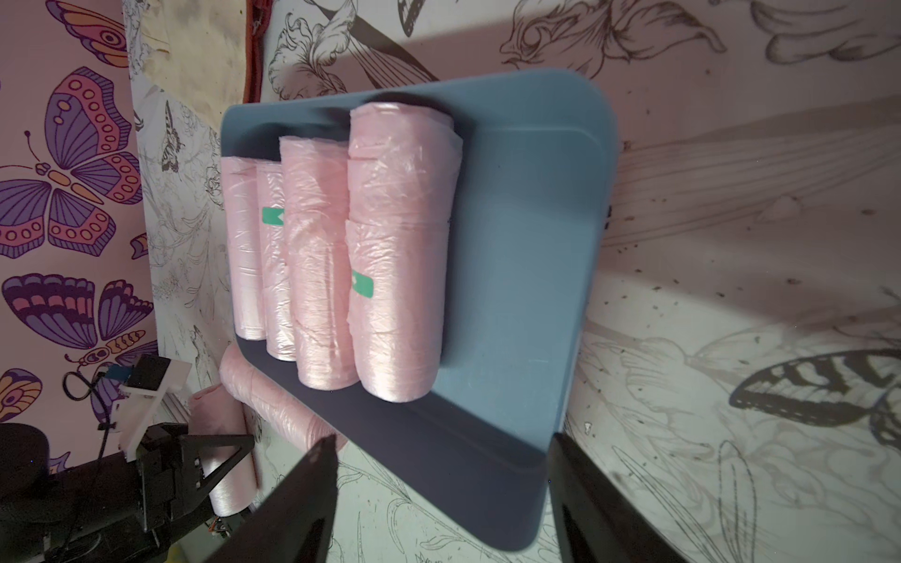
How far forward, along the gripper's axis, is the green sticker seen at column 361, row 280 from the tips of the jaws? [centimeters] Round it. 8
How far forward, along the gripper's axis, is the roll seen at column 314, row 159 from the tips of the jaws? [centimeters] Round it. 11
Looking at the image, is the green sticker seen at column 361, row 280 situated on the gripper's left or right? left
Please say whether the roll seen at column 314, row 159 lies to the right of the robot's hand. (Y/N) N
